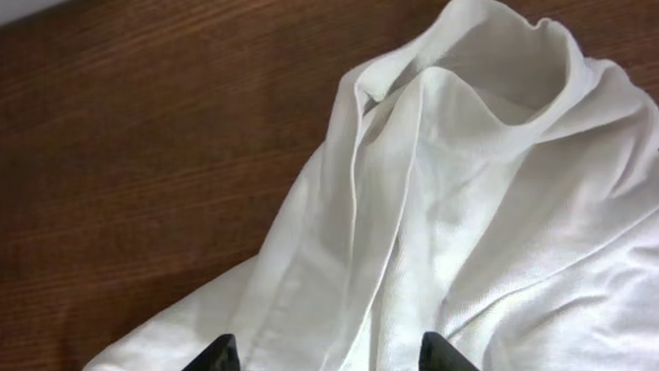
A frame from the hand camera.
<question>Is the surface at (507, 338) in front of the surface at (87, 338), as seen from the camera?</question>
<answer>Yes.</answer>
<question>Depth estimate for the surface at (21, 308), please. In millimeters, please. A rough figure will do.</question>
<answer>180mm.</answer>
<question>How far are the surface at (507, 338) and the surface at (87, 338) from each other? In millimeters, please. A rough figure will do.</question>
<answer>162mm.</answer>
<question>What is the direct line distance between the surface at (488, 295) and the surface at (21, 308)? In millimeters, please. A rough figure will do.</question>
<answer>189mm.</answer>
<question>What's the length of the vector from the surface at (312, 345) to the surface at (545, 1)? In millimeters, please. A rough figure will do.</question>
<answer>136mm.</answer>
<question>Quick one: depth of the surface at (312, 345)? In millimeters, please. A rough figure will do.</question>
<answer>138mm.</answer>
